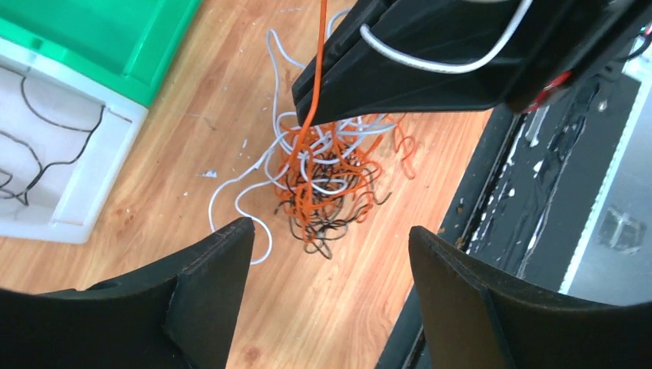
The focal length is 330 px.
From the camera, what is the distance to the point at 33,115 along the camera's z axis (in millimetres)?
279

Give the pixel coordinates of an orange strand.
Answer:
[318,71]

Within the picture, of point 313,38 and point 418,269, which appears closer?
point 418,269

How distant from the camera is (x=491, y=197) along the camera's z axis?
355mm

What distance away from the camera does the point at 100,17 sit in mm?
292

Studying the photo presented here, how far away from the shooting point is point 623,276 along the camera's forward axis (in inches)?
14.70

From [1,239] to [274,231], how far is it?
0.744 ft

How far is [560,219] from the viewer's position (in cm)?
36.3

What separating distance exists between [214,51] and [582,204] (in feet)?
1.384

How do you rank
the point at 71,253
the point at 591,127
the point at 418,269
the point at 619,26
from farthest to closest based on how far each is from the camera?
1. the point at 591,127
2. the point at 71,253
3. the point at 418,269
4. the point at 619,26

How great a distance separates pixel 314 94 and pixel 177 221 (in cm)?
23.7

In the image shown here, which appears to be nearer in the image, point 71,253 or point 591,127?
point 71,253

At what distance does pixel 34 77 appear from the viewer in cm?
28.1

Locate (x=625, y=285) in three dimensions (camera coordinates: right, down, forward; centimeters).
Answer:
(33.4, 11.1, 37.4)

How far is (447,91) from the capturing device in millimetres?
129

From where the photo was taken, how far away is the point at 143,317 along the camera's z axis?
0.211 feet

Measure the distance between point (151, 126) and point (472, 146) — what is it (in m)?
0.317

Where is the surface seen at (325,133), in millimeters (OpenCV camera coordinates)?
(-6, -50, 305)
